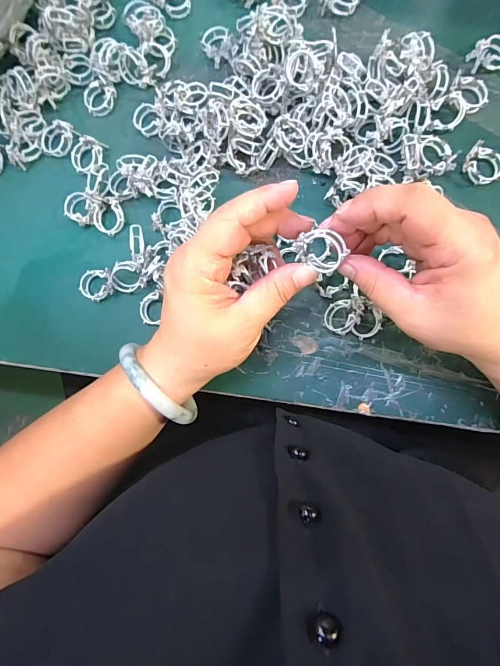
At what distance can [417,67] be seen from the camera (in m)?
0.289

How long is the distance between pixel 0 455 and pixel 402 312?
267mm

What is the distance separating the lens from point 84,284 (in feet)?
1.058

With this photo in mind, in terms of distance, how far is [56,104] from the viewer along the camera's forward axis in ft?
1.156

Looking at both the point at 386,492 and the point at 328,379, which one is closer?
the point at 386,492

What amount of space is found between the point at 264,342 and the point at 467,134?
0.237 metres

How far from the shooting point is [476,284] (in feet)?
0.579

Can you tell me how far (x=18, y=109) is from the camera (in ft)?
1.142

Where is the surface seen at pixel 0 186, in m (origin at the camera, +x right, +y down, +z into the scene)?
(-0.226, -0.133, 0.354)

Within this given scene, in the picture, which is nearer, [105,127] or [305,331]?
[305,331]

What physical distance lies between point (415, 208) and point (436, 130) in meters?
0.187

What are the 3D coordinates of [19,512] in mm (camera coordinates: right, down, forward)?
(-141, 111, 235)

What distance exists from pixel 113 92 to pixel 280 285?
266 mm

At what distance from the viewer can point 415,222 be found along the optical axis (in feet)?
0.564

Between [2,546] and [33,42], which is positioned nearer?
[2,546]

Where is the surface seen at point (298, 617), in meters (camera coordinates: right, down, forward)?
(0.019, 0.110, 0.140)

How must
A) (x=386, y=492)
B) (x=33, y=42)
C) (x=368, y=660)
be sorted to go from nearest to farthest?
(x=368, y=660) < (x=386, y=492) < (x=33, y=42)

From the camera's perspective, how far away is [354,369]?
0.955 feet

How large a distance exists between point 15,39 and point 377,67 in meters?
0.317

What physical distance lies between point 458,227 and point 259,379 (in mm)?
182

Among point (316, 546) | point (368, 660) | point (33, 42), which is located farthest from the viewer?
point (33, 42)

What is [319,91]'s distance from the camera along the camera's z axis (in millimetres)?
296

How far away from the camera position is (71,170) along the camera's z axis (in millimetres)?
342
